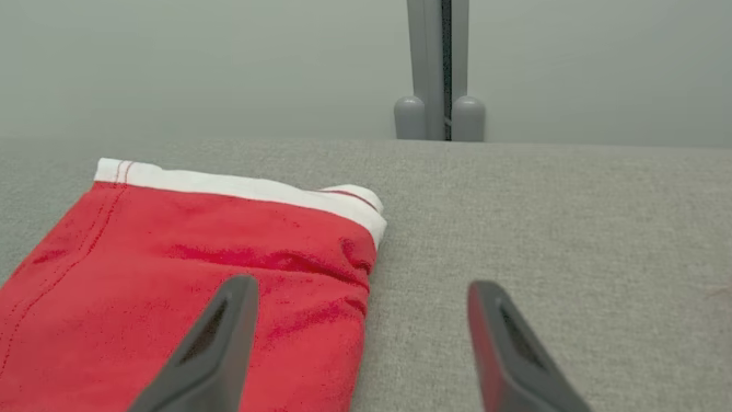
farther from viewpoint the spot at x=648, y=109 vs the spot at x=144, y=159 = The spot at x=648, y=109.
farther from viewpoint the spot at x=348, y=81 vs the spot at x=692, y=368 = The spot at x=348, y=81.
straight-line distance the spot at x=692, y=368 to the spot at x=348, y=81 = 52 centimeters.
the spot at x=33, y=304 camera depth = 22 centimeters.
